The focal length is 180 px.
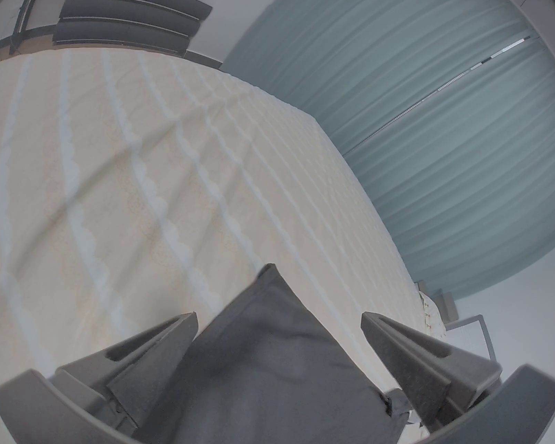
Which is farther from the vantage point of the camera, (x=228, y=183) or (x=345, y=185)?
(x=345, y=185)

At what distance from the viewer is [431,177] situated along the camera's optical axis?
1068 mm

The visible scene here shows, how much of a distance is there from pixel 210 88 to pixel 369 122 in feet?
4.185

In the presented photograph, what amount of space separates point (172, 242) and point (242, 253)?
0.081 meters

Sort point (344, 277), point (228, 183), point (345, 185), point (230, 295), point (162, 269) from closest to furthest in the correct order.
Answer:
1. point (162, 269)
2. point (230, 295)
3. point (228, 183)
4. point (344, 277)
5. point (345, 185)

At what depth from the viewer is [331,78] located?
1.197 m

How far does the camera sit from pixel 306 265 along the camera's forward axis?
0.924 feet

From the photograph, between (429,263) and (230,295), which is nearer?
(230,295)

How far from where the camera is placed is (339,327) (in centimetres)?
26.4

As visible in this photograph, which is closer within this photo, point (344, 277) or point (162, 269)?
point (162, 269)

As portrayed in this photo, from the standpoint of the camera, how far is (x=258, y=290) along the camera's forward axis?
188 millimetres

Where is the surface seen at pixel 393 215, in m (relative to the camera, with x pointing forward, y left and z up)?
(1.292, -0.940, 0.056)

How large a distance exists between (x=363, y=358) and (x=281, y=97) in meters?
1.853

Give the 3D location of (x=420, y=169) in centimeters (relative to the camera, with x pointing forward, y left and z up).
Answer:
(109.4, -107.4, 40.3)

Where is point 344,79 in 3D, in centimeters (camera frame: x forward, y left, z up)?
(115.3, -52.8, 114.3)

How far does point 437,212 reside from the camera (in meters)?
1.114

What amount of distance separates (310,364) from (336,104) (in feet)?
5.279

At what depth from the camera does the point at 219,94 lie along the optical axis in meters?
0.360

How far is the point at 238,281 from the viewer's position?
18.7cm

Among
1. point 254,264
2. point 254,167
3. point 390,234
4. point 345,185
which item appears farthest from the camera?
point 390,234

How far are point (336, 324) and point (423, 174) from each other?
55.40 inches

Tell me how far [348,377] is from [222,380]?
0.680ft

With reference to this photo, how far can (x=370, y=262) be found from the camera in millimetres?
505
